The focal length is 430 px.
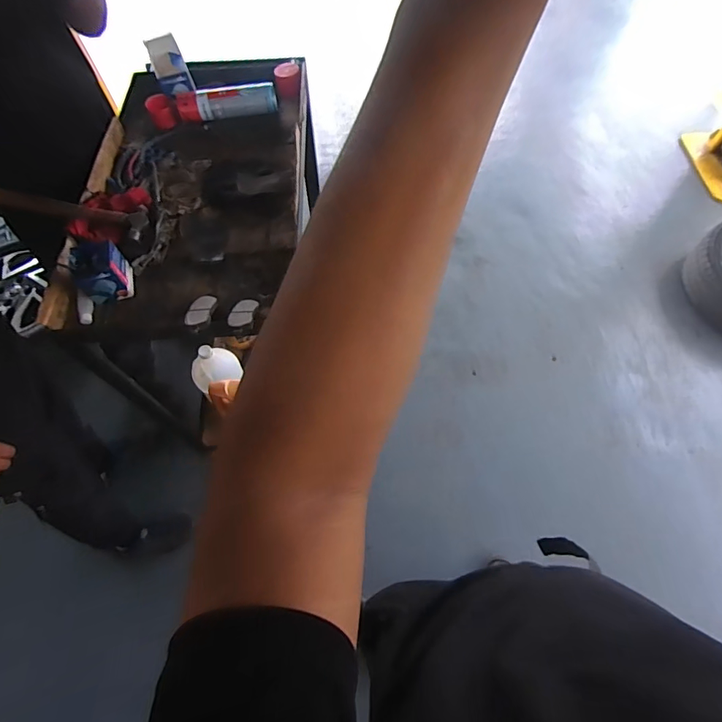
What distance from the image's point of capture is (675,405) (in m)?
1.478

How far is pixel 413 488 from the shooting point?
138.9cm

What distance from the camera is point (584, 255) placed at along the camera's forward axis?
177.3 cm

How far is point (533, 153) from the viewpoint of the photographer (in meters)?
2.038

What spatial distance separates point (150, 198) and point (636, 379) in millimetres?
1613

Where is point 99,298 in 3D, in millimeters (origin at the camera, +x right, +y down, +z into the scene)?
(-481, -115, 785)

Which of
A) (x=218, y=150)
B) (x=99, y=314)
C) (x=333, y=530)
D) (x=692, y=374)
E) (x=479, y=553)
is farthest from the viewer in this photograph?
(x=692, y=374)

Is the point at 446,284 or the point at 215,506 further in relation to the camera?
the point at 446,284

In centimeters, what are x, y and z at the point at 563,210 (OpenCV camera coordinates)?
(89.2, -66.4, 187.5)

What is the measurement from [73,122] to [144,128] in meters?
0.196

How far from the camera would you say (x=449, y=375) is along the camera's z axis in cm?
156.5

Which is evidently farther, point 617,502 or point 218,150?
point 617,502

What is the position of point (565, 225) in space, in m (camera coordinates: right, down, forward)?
(0.881, -0.585, 1.839)

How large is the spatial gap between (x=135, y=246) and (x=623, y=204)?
197.0 centimetres

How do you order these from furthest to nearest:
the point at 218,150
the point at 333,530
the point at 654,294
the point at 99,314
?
the point at 654,294, the point at 218,150, the point at 99,314, the point at 333,530

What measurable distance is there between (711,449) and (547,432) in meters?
0.517

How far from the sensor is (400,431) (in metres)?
1.457

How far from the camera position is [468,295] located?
1712 millimetres

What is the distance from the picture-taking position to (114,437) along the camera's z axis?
1267 mm

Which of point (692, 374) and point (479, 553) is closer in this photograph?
point (479, 553)

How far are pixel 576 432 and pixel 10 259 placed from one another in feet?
6.985

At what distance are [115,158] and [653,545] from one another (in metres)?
1.821

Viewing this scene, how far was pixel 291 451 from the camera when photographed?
0.201 m
